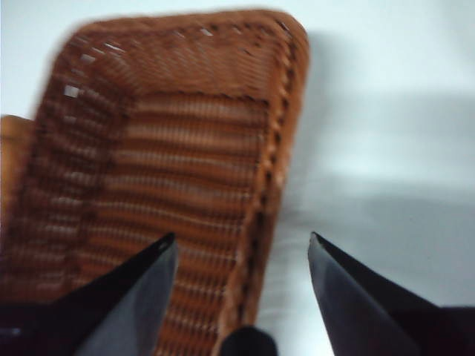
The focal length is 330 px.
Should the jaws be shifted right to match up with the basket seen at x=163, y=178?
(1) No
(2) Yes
(1)
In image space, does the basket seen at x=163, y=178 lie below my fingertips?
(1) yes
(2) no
(2)
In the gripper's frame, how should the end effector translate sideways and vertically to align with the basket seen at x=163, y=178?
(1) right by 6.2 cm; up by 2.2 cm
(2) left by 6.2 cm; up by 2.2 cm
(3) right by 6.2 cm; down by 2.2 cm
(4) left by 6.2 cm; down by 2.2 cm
(4)
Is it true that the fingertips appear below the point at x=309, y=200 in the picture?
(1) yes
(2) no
(1)
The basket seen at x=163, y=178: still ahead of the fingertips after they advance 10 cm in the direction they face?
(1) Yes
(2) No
(1)
